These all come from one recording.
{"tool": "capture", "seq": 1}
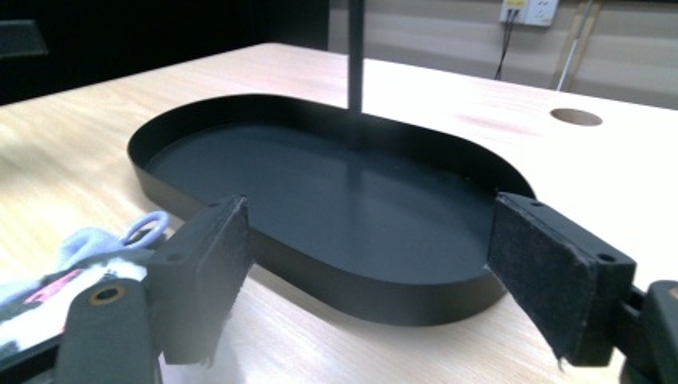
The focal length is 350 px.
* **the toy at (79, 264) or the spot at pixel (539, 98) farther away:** spot at pixel (539, 98)
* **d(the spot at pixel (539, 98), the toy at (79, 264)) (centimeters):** 47
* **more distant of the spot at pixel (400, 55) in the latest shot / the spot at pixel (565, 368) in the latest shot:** spot at pixel (400, 55) in the latest shot
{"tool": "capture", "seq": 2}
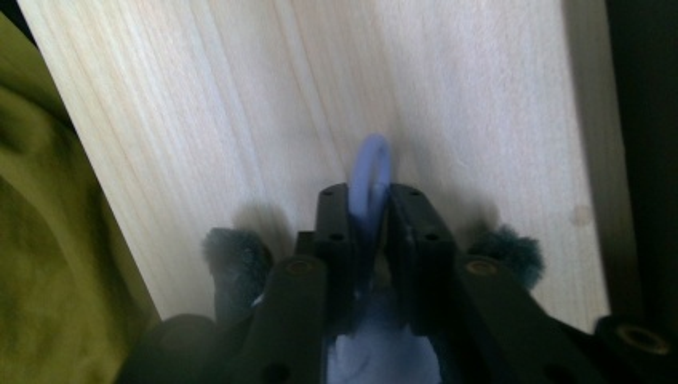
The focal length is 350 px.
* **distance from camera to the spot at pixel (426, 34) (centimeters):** 9
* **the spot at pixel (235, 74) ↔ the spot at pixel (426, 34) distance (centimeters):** 6
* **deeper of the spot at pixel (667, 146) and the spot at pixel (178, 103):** spot at pixel (178, 103)
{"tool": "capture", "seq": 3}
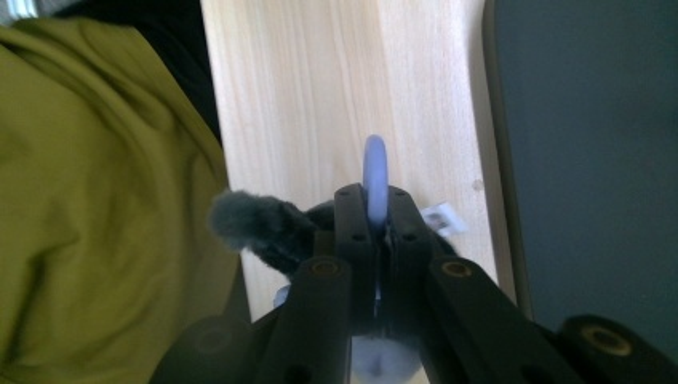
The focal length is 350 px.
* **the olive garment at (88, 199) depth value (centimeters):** 26
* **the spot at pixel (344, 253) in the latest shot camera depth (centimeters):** 8
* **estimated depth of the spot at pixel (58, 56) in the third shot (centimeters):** 27
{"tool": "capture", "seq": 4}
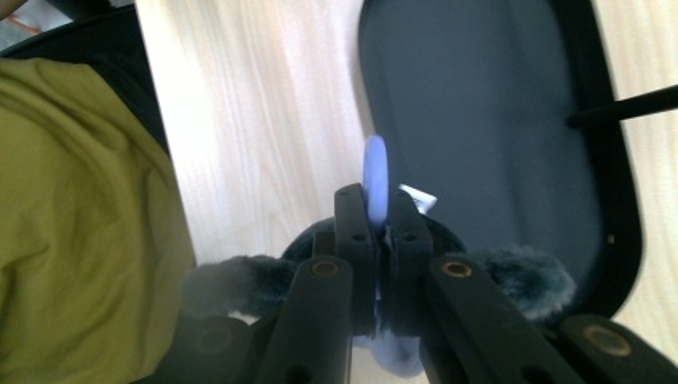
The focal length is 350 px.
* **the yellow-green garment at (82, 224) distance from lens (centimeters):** 31
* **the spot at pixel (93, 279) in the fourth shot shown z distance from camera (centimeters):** 32
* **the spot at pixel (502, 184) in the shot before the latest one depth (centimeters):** 20
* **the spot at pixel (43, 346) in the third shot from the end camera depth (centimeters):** 20
